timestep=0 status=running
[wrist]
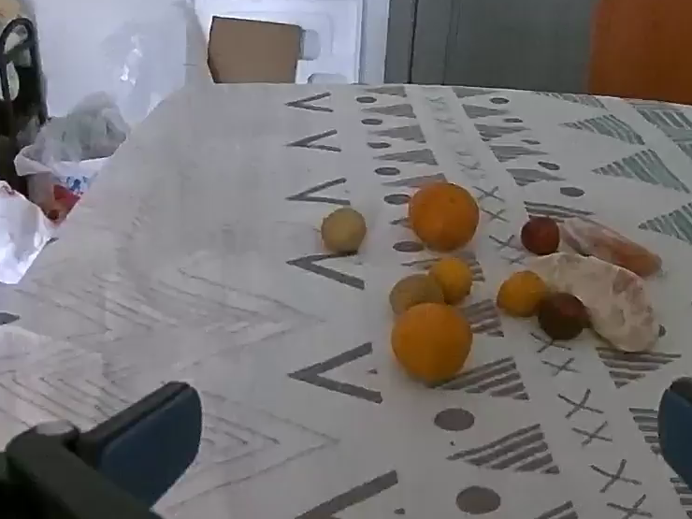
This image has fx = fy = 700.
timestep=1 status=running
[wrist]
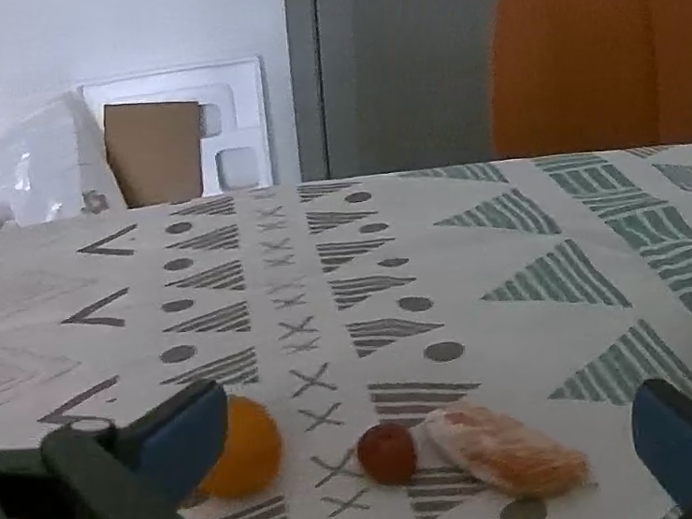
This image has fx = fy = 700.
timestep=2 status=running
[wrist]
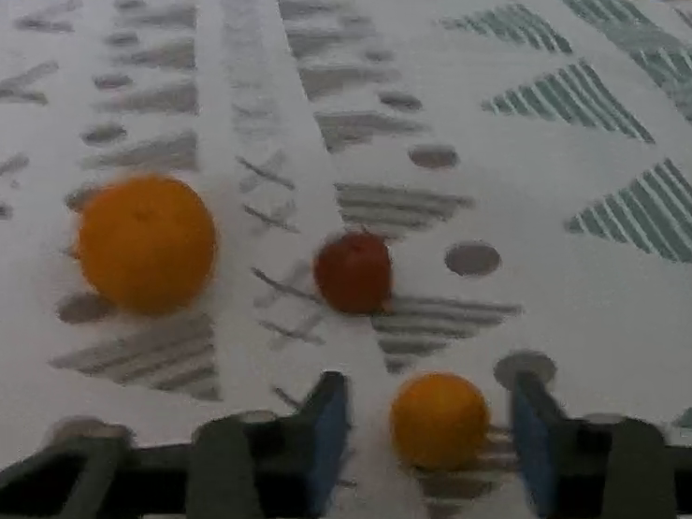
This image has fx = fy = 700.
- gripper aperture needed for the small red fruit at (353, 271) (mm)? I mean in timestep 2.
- 24 mm
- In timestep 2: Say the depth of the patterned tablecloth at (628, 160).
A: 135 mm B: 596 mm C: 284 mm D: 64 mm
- C: 284 mm
